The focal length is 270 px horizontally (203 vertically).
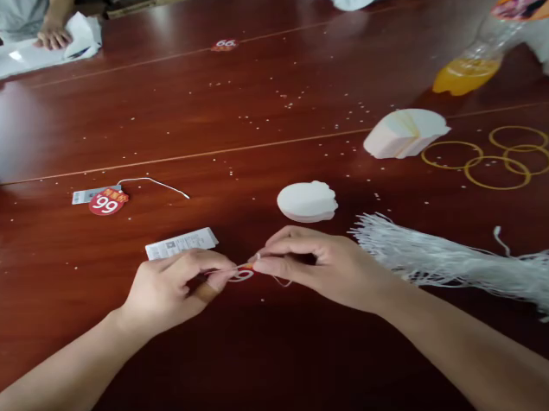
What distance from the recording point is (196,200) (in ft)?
1.35

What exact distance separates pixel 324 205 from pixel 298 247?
0.430ft

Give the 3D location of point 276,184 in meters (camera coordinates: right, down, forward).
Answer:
(0.000, -0.043, 0.444)

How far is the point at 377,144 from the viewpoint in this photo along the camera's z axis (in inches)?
18.43

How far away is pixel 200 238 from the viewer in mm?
355

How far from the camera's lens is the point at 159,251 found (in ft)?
1.10

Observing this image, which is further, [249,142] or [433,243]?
[249,142]

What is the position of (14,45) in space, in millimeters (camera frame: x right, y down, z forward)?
(-910, -789, 758)

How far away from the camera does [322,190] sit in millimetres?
402

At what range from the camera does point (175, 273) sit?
9.06 inches

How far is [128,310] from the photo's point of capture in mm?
247

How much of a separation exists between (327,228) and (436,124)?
0.721ft

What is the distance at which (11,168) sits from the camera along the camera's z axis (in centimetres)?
43.8

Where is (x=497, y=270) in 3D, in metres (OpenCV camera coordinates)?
(0.220, 0.093, 0.384)

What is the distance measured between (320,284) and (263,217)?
0.561 ft

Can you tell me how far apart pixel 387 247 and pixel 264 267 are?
0.18 meters

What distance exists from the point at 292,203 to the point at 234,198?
0.276 feet

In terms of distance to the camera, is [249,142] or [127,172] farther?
[249,142]

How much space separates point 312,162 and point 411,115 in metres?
0.14

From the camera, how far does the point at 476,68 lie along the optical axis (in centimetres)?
52.8
